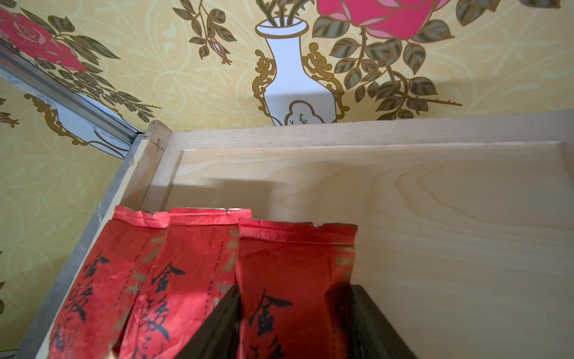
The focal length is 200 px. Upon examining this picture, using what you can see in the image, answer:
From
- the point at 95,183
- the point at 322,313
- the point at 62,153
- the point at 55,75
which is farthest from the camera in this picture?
the point at 95,183

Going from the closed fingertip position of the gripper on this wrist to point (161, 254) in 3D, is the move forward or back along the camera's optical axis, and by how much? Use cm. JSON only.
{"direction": "forward", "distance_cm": 2.1}

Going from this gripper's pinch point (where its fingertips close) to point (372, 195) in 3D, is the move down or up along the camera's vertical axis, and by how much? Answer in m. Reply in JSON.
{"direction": "up", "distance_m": 0.042}

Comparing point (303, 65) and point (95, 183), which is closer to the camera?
point (303, 65)

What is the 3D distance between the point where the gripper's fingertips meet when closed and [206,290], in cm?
4.5

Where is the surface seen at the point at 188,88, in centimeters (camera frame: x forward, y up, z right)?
(36.8, 15.6, -19.2)

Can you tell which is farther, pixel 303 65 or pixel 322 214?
pixel 303 65

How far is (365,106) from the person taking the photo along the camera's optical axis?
316 mm

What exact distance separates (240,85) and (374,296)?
1.091 feet

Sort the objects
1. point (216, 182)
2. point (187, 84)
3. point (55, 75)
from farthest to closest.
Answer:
1. point (55, 75)
2. point (187, 84)
3. point (216, 182)

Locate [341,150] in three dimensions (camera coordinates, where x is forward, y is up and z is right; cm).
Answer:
(13.8, 1.9, 3.3)

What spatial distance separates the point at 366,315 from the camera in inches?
2.90

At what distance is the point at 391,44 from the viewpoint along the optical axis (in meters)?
0.231

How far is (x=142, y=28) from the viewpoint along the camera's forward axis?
28.1cm

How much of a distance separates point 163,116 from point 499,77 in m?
0.594

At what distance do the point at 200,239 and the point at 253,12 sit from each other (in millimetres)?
243

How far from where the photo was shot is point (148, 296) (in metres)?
0.105

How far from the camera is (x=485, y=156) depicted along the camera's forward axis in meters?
0.116

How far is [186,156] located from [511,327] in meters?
0.218

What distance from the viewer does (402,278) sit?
104mm

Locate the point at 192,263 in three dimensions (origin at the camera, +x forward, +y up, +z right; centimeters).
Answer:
(11.1, -4.2, -5.6)

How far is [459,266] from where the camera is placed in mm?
101

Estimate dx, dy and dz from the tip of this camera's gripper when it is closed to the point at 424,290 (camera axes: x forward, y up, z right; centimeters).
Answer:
(0.5, 0.0, 6.4)

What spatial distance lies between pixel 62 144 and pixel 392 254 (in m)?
0.711

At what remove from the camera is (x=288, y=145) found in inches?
5.80

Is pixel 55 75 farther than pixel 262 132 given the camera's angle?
Yes

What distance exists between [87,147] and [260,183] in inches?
24.96
